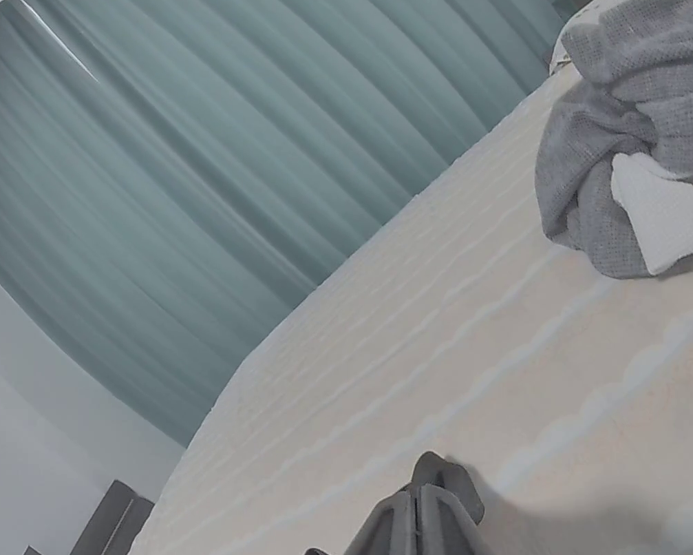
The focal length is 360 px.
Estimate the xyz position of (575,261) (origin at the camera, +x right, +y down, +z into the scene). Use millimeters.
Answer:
(178, -16, 244)

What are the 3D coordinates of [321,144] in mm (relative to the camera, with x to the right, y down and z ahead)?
(-106, -511, 1356)

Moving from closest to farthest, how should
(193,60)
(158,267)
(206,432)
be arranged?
(206,432) → (193,60) → (158,267)

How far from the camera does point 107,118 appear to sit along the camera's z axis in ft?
4.66

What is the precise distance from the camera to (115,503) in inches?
68.47

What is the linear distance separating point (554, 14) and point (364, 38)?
0.74 m

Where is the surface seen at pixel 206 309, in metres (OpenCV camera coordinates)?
(-0.706, 0.152, 1.768)

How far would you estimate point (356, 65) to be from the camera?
1219mm

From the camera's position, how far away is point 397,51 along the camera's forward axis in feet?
3.87

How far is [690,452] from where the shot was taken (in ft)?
0.30

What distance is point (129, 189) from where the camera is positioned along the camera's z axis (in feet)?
5.08

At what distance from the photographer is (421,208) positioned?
0.89 m

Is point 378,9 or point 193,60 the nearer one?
point 378,9

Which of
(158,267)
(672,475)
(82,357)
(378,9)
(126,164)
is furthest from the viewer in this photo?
(82,357)

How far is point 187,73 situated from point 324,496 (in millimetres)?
1556

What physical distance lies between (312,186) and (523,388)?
1.33 meters

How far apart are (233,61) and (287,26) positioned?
0.24 meters

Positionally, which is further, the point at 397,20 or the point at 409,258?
the point at 397,20

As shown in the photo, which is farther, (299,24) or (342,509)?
(299,24)

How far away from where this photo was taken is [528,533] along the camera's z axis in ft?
0.41

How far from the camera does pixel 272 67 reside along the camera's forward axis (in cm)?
125.4

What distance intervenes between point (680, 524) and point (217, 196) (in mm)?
1640

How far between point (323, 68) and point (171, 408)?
2095 millimetres
